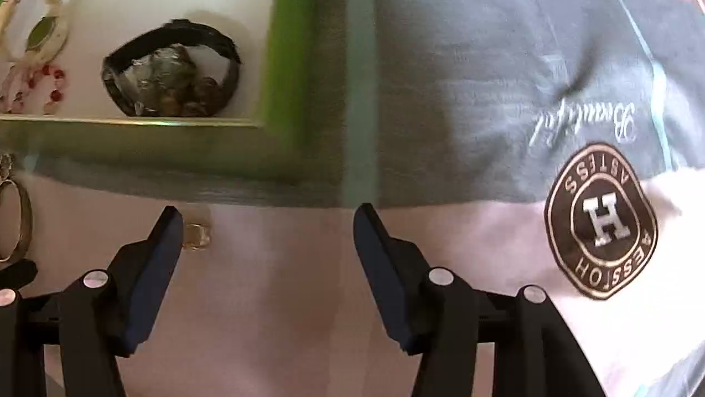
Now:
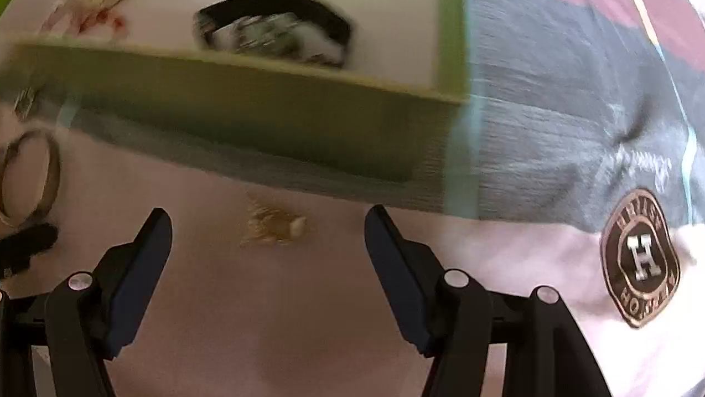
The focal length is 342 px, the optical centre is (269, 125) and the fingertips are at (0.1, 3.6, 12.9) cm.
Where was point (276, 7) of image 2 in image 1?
[168, 40]
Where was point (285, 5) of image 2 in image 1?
[175, 36]
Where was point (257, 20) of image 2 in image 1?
[146, 60]
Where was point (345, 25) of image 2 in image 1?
[230, 43]
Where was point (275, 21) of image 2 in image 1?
[161, 58]
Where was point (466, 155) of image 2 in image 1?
[363, 145]
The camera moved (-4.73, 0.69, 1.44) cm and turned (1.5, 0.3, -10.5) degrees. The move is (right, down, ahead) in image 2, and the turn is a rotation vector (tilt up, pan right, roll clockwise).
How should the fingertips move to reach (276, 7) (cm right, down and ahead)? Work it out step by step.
In image 1: (168, 40)
Lens distortion: small
Corrected for the turn = (168, 40) rotated by (-1.5, -0.3, 10.5) degrees = (183, 32)
Parallax in x = 183 − 276 = -93 px
Pixels from centre = 183 − 269 = -86 px
Depth = (focal length × move right − pixels from centre × move ahead) ÷ parallax = (342 × (-4.73) − (-86) × 1.44) ÷ (-93) = (-1617.66 − (-123.84)) ÷ (-93) = -1493.82 ÷ (-93) = 16.1 cm
Right of the camera ≈ 0.4 cm
Down from the camera ≈ -5.8 cm
From the fingertips = (right, down, depth) − fingertips = (0.4, -5.8, 16.1) − (0.1, 3.6, 12.9) = (0.3, -9.4, 3.2) cm
Would closing now pinch that exact spot? no
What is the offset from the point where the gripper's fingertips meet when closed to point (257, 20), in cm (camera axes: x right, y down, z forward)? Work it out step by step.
In image 1: (146, 60)
Lens distortion: small
Corrected for the turn = (146, 60) rotated by (-1.5, -0.3, 10.5) degrees = (158, 48)
Parallax in x = 158 − 257 = -99 px
Pixels from centre = 158 − 269 = -111 px
Depth = (focal length × move right − pixels from centre × move ahead) ÷ parallax = (342 × (-4.73) − (-111) × 1.44) ÷ (-99) = (-1617.66 − (-159.84)) ÷ (-99) = -1457.82 ÷ (-99) = 14.7 cm
Right of the camera = (x − centre x) × depth ÷ focal length = (257 − 269) × 14.7 ÷ 342 = -0.5 cm
Down from the camera = (y − centre y) × depth ÷ focal length = (20 − 125) × 14.7 ÷ 342 = -4.5 cm
From the fingertips = (right, down, depth) − fingertips = (-0.5, -4.5, 14.7) − (0.1, 3.6, 12.9) = (-0.6, -8.1, 1.8) cm
Would closing now pinch that exact spot? no
